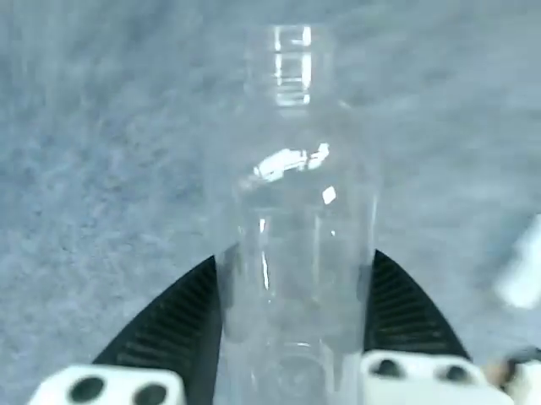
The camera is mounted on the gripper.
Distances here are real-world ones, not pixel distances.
- Determine the distance from the spot at pixel [65, 285] to the spot at pixel [362, 207].
- 13.7 centimeters
- Find the distance between the spot at pixel [449, 77] and the spot at pixel [170, 56].
- 9.4 centimeters
- Does the spot at pixel [449, 77] or the spot at pixel [440, 288] sit farther from the camera?
- the spot at pixel [440, 288]
- Tell me the distance from the viewpoint to the spot at pixel [170, 56].
- 12.6 centimeters
- Give me the direct distance from the spot at pixel [514, 38] to the spot at pixel [440, 288].
- 10.6 centimeters
- Estimate the distance between the camera and the spot at pixel [65, 285].
- 17.6 centimeters
